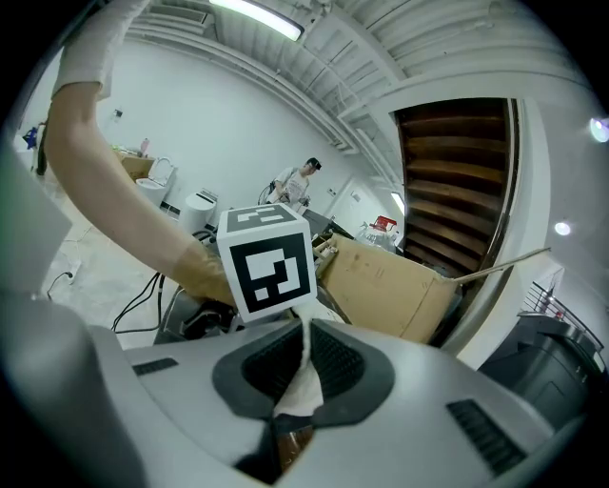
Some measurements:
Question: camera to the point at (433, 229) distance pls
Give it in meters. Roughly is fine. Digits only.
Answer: 1.65

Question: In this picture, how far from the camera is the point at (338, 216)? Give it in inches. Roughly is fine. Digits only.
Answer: 125

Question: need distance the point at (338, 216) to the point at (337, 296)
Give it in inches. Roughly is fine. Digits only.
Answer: 111

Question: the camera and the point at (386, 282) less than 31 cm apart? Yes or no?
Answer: No

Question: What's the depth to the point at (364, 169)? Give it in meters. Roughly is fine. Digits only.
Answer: 2.89

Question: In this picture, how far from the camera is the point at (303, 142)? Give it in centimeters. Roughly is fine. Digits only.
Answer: 223

